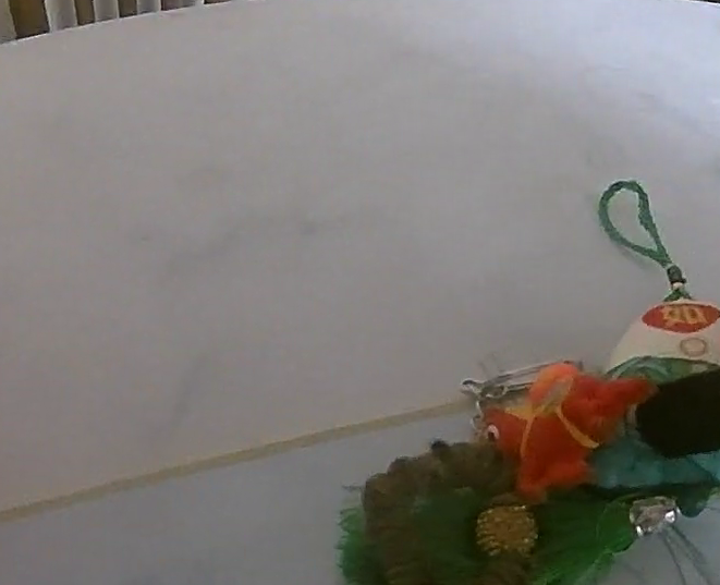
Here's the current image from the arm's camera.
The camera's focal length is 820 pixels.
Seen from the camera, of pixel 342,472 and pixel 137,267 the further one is pixel 137,267.
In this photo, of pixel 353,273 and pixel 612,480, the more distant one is pixel 353,273.
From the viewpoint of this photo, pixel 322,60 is 38.9 centimetres away.
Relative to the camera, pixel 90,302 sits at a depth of 26.5 centimetres.
